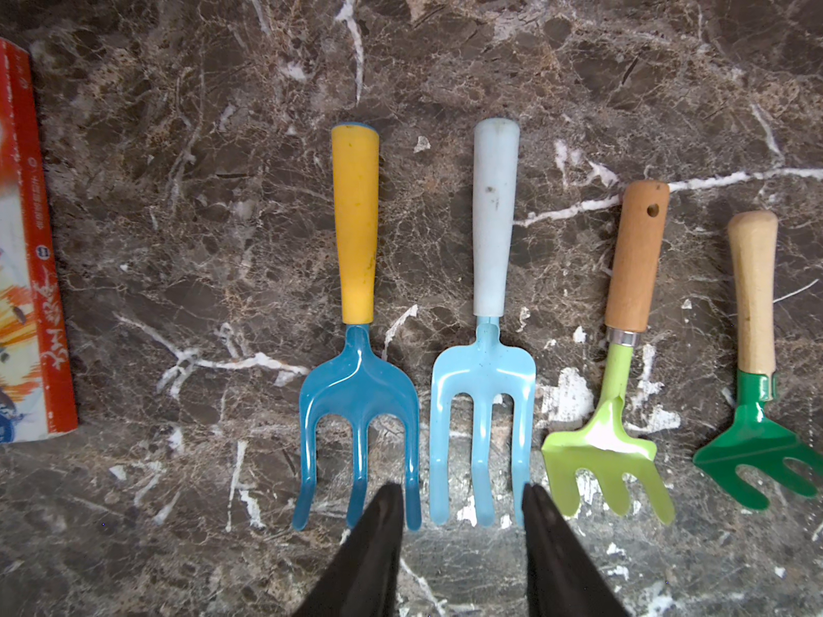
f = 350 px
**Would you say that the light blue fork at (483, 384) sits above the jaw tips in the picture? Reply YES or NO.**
YES.

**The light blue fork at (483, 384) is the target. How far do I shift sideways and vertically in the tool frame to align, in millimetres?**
Right by 13 mm, then down by 45 mm.

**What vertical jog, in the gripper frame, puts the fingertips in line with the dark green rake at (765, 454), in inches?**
Down by 3.4 in.

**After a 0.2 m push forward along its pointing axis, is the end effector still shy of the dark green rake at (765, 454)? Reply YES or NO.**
NO.

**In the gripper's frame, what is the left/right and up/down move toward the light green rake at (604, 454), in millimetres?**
Right by 90 mm, then down by 87 mm.

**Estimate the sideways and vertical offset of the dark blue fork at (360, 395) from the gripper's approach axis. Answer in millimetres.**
Left by 60 mm, then down by 48 mm.

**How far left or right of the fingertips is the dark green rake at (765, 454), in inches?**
Right by 7.5 in.

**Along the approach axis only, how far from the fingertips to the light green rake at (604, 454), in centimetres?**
9.2 cm.

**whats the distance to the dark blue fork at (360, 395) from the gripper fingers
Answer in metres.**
0.125 m.

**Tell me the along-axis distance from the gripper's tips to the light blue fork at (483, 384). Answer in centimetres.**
10.4 cm.

